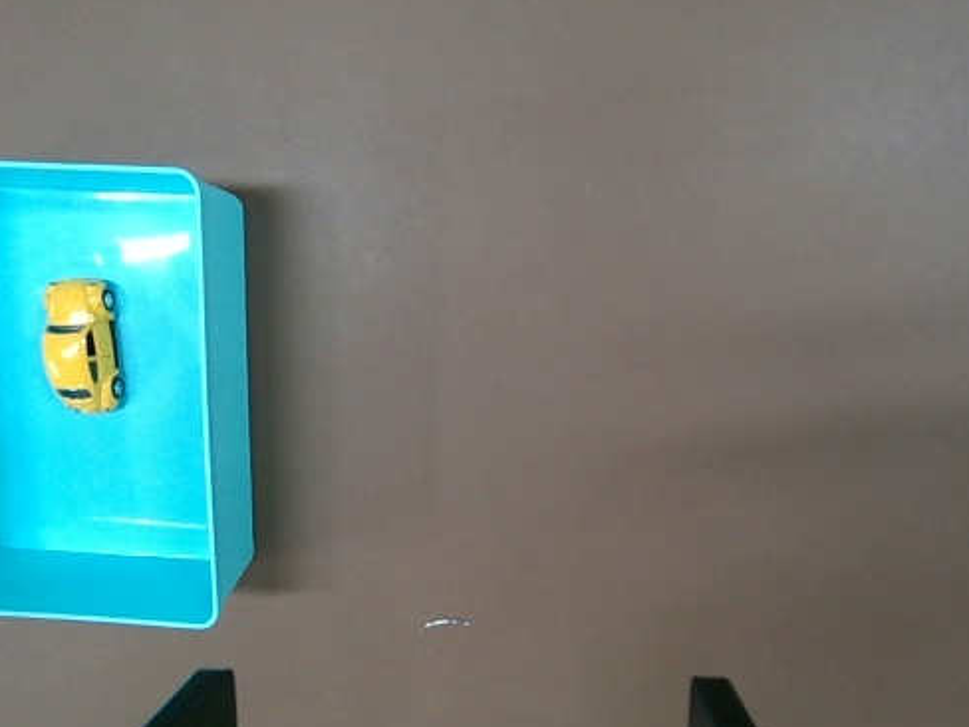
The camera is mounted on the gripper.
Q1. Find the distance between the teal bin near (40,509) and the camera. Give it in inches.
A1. Approximately 25.5 inches.

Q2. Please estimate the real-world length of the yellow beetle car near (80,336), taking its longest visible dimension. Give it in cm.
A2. It's 10.2 centimeters long.

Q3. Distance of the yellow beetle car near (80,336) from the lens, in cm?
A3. 58.0 centimeters or so.

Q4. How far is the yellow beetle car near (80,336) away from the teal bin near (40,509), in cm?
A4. 17.0 centimeters

